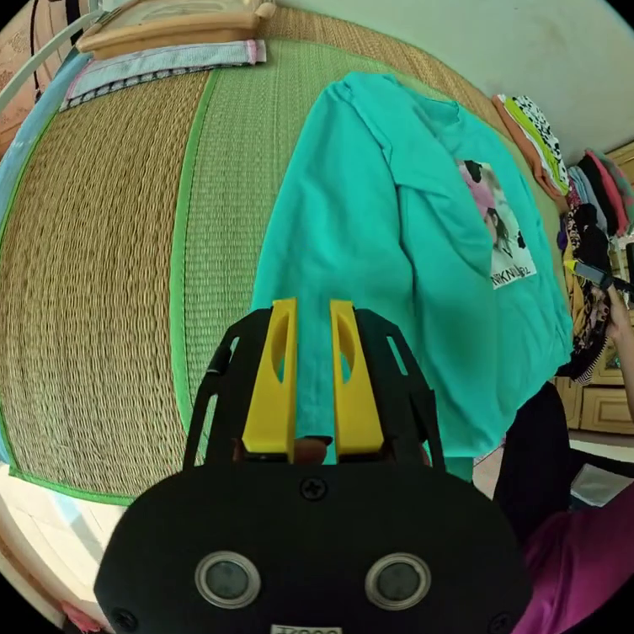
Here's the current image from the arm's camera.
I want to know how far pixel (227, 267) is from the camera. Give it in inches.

approximately 8.5 inches

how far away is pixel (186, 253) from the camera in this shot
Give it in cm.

approximately 20.5 centimetres

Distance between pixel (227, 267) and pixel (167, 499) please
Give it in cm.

approximately 20.4 centimetres

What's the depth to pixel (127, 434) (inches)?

approximately 6.7 inches

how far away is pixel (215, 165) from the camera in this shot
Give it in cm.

approximately 21.9 centimetres

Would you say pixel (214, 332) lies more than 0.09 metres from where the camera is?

yes

